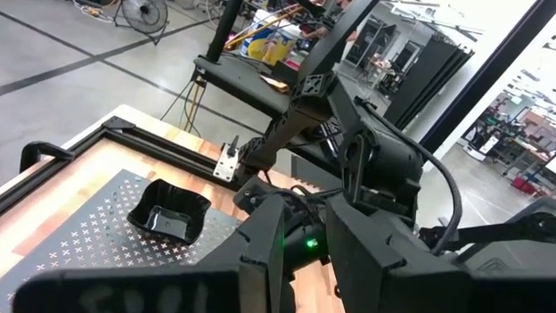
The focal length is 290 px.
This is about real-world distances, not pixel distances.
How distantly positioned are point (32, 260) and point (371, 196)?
0.345 m

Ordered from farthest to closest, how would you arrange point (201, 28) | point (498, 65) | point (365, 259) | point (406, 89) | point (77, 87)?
point (201, 28) > point (406, 89) > point (77, 87) > point (498, 65) > point (365, 259)

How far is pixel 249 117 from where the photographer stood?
325.5 centimetres

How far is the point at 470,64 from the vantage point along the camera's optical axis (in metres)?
3.415

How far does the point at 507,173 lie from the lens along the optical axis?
481.7cm

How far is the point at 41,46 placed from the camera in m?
2.525

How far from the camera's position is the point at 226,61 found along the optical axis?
3.798ft

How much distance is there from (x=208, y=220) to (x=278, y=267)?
388 mm

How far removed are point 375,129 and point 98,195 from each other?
0.366m

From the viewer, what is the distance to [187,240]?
376 millimetres

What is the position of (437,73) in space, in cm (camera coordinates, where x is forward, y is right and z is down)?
(347.2, 194.8, -100.9)

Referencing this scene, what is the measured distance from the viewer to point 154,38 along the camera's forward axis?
3801mm

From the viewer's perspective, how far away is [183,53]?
3.917 m

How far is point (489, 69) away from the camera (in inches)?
23.18

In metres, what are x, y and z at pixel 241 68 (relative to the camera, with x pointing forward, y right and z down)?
(1.176, -0.150, -0.358)

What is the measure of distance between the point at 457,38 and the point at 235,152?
4.167 meters

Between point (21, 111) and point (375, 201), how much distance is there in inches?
92.42

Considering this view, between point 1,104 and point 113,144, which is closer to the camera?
point 113,144

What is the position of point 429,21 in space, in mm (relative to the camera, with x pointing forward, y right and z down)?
(4147, 2211, -1958)

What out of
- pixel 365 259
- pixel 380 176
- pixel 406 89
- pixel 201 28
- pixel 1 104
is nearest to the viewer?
pixel 365 259

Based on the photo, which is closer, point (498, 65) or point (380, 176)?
point (380, 176)

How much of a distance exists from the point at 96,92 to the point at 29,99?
47.7 centimetres

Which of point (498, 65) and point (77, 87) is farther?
point (77, 87)
